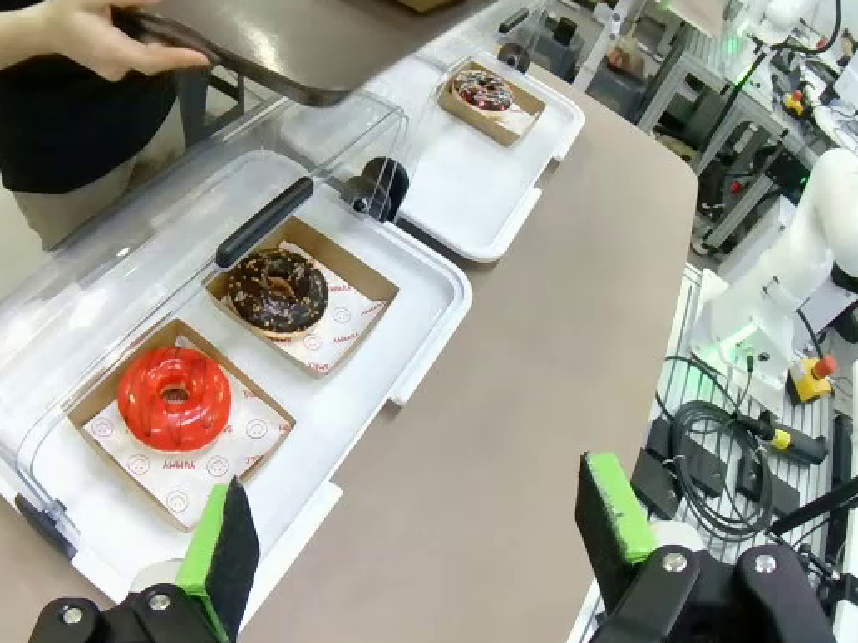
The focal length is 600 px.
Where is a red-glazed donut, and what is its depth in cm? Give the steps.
Pixel: (173, 394)
Endpoints: (118, 399), (230, 399)
Apparent size = 230 - 118 = 112 px
Physical size ≈ 9.3 cm
Distance = focal length × physical size / apparent size = 600 × 9.3 / 112 = 49.8 cm
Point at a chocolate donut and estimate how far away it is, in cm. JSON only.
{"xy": [278, 291], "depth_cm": 58.8}
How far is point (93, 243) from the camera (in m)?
0.560
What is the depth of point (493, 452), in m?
0.612
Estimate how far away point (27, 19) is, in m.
0.405
